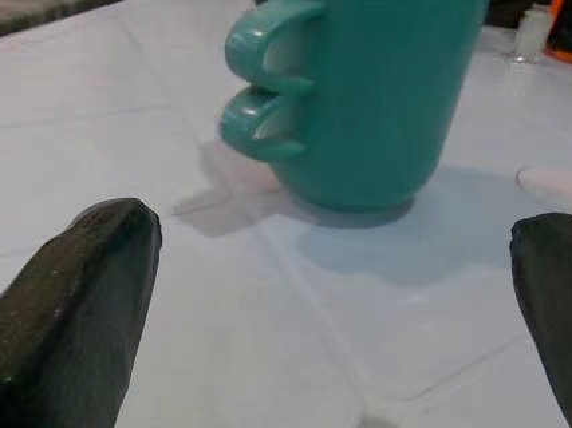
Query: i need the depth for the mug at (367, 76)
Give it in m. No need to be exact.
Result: 0.18 m
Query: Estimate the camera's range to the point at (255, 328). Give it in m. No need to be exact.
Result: 0.17 m
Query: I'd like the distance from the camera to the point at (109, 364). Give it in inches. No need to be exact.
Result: 3 in
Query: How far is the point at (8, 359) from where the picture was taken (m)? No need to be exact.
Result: 0.06 m
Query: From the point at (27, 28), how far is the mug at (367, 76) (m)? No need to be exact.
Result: 0.36 m
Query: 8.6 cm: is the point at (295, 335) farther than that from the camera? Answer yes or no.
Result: yes
